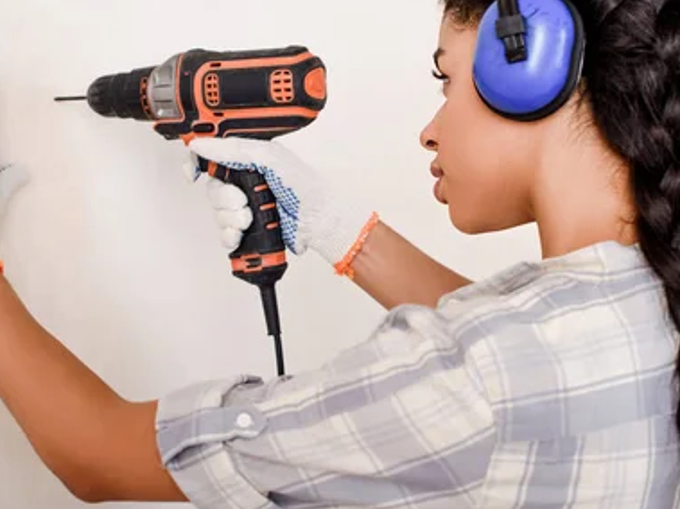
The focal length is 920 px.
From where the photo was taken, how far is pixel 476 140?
0.88 m

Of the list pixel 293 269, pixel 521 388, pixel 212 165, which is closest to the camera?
pixel 521 388

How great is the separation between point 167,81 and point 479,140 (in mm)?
368

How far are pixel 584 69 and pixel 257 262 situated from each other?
0.47m

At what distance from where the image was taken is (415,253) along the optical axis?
1.22m

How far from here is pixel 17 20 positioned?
41.2 inches

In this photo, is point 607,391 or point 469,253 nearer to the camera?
point 607,391

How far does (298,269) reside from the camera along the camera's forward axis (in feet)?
4.76

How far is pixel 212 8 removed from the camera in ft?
4.21

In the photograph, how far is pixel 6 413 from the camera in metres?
1.06

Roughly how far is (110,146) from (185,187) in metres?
0.13

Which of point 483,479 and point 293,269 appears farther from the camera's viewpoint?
point 293,269

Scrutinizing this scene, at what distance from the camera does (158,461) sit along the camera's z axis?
2.52 ft

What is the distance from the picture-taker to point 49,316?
3.63ft

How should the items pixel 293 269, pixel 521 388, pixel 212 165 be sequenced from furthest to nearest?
1. pixel 293 269
2. pixel 212 165
3. pixel 521 388

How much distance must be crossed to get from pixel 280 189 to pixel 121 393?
0.35 m

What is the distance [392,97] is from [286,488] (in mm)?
897

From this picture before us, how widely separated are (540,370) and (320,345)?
804 millimetres

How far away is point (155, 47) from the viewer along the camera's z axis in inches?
47.6

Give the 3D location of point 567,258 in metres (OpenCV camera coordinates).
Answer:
(0.19, 0.00, 0.78)

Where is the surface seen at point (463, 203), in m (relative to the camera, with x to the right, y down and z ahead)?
(0.12, -0.05, 0.92)

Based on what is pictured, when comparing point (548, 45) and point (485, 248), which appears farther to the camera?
point (485, 248)

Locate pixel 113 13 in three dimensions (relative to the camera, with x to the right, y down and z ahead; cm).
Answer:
(-29, -31, 115)
